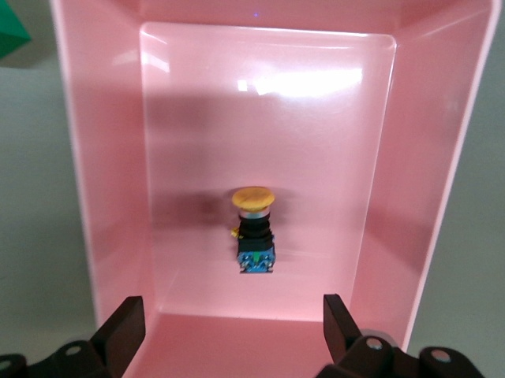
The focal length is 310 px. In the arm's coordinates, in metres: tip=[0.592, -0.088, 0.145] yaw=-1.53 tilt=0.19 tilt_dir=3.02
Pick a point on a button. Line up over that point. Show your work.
Button: at (252, 228)
Where the gripper would land: (245, 214)
Gap right in the image ≈ 0.006 m
Gap up in the image ≈ -0.014 m
Image right, in the arm's axes = (cos(yaw), sin(yaw)) = (cos(-1.53), sin(-1.53)) = (0.041, -0.999)
Image up, in the arm's axes = (-sin(yaw), cos(yaw)) = (0.999, 0.041)
Move = gap right · image right + gap up · image up = 0.006 · (0.041, -0.999) + (-0.014) · (0.999, 0.041) = (-0.014, -0.007) m
Goal = tip + move = (0.592, -0.088) + (-0.014, -0.007) = (0.578, -0.095) m
Distance to move = √((-0.014)² + (-0.007)²) = 0.016 m
Lined up before moving (within 0.02 m)? 0.016 < 0.02, so yes
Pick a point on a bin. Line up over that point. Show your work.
Bin: at (111, 157)
Where the gripper would land: (245, 214)
Gap right in the image ≈ -0.104 m
Gap up in the image ≈ 0.060 m
Image right, in the arm's axes = (cos(yaw), sin(yaw)) = (cos(-1.53), sin(-1.53)) = (0.041, -0.999)
Image up, in the arm's axes = (-sin(yaw), cos(yaw)) = (0.999, 0.041)
Move = gap right · image right + gap up · image up = -0.104 · (0.041, -0.999) + 0.060 · (0.999, 0.041) = (0.056, 0.106) m
Goal = tip + move = (0.592, -0.088) + (0.056, 0.106) = (0.648, 0.018) m
Distance to move = √(0.056² + 0.106²) = 0.120 m
Lined up before moving (within 0.02 m)? 0.120 ≥ 0.02, so no
